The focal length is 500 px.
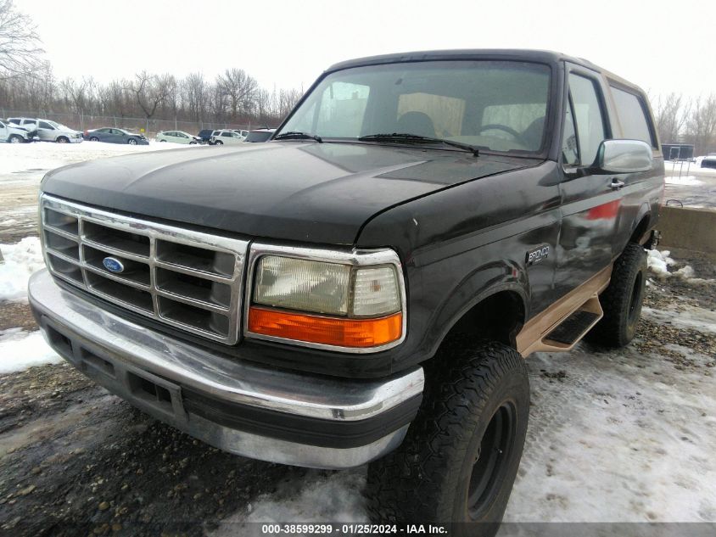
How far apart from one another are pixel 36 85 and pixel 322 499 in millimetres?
68474

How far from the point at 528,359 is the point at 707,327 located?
81.3 inches

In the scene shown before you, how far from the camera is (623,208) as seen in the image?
3291mm

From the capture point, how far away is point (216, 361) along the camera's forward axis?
1556 millimetres

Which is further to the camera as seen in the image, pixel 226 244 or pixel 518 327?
pixel 518 327

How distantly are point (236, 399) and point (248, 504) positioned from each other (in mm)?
927

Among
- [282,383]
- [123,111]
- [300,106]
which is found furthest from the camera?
[123,111]

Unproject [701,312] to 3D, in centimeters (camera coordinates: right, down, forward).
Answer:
(343, 44, 498)

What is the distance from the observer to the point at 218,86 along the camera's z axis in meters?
66.0

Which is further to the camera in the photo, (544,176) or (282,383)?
(544,176)

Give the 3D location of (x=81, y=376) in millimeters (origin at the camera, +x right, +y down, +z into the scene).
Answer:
(-1732, 674, 3117)

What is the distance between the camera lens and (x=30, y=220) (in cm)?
747

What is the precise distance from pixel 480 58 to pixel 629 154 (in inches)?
36.4

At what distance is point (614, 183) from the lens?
9.95 feet

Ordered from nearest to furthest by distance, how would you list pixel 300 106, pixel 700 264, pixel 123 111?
pixel 300 106 < pixel 700 264 < pixel 123 111

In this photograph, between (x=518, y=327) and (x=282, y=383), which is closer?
(x=282, y=383)

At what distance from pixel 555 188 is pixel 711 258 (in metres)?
5.98

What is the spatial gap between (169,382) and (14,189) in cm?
1183

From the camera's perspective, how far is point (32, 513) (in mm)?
2005

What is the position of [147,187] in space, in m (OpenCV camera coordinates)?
(-0.75, -0.29, 1.77)

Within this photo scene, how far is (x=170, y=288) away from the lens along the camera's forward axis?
1.67 meters

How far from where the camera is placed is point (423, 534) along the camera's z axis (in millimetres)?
1682

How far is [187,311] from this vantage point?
1.70 meters
